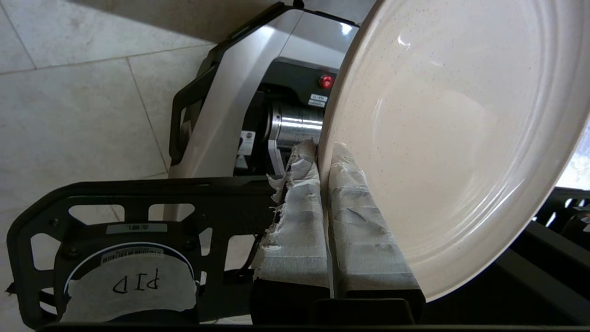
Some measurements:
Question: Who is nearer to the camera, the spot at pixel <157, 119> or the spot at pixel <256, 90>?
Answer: The spot at pixel <256, 90>.

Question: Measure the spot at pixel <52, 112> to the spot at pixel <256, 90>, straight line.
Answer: Roughly 507 millimeters.

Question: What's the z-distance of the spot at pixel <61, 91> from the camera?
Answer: Roughly 695 millimeters.

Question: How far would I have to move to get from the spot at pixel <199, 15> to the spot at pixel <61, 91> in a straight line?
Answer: Roughly 369 millimeters.

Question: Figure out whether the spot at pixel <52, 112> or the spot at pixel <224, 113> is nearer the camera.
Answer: The spot at pixel <224, 113>.

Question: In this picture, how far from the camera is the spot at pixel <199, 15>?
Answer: Roughly 712 millimeters.

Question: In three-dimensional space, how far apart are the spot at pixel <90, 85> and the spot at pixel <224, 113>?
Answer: Roughly 375 millimeters.

